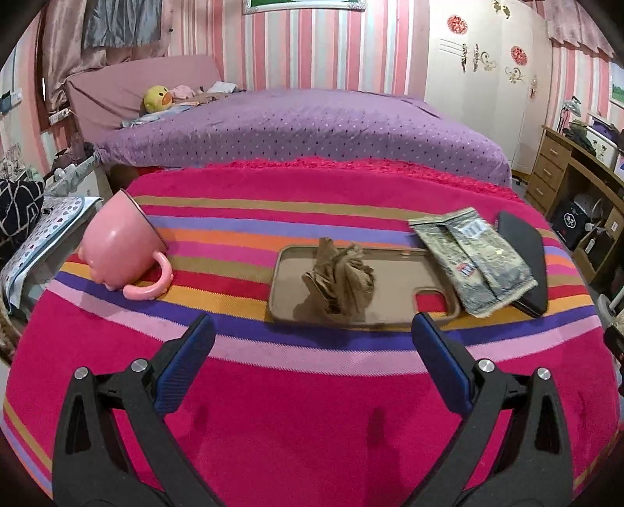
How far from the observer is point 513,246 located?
19.9cm

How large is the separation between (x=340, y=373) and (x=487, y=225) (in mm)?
214

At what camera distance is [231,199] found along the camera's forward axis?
0.873ft

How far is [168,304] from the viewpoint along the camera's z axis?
0.169 m

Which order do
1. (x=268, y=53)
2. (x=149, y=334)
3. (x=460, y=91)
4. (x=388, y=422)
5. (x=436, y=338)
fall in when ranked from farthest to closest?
(x=268, y=53)
(x=460, y=91)
(x=149, y=334)
(x=388, y=422)
(x=436, y=338)

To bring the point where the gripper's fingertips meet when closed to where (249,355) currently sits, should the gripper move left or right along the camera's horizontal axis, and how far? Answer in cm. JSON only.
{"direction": "left", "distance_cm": 4.1}

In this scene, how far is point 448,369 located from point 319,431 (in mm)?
85

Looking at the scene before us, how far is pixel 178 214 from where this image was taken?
249mm

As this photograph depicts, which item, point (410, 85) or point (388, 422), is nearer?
point (388, 422)

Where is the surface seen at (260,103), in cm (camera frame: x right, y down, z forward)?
(-28.4, -79.8, 113.9)

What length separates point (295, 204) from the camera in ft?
0.851

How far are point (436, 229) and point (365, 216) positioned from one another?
0.076 m

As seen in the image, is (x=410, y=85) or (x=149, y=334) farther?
(x=410, y=85)

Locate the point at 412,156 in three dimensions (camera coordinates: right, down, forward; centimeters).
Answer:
(36.8, -33.7, 78.5)

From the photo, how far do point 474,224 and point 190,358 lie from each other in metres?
0.270

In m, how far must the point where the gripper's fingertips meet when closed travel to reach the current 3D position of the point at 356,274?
0.037

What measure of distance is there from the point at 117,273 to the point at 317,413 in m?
0.186

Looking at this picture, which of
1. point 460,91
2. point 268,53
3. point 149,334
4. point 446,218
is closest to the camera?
point 149,334

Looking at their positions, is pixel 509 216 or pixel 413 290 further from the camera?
pixel 509 216

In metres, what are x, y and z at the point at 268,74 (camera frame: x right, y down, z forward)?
(-0.496, -1.975, 2.189)

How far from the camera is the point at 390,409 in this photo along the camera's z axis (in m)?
0.116

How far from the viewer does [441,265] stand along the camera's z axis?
0.185 metres

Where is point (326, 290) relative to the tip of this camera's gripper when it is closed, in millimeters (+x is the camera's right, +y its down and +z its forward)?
(10, -7, 25)

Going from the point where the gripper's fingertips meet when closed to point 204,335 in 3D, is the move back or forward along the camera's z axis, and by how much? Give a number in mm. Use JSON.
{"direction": "back", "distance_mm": 35}

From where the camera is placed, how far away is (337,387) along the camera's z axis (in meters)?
0.129

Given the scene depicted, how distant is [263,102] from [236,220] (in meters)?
1.225

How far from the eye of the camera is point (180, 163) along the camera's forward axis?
0.894 metres
